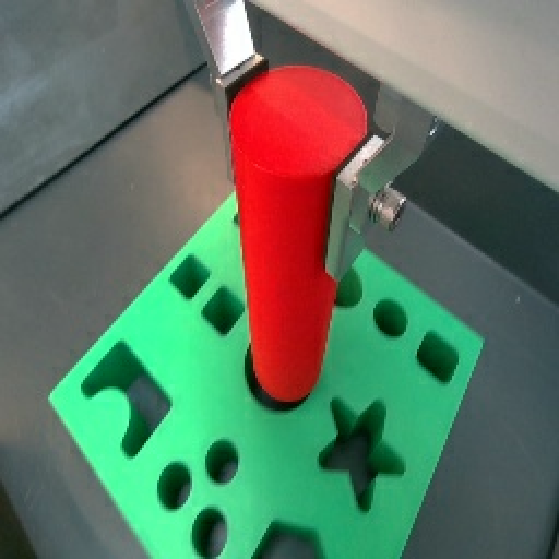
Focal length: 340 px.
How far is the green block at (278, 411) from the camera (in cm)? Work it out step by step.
True span ≈ 24.8 cm
Edge pixels: (99, 340), (434, 473)
Span in the image = √((434 − 99)² + (473 − 340)²) = 360 px
Depth = focal length × true span ÷ span in the image = 340 × 24.8 ÷ 360 = 23.4 cm
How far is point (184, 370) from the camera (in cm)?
25.0
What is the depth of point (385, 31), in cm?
7.4
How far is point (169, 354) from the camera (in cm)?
25.5
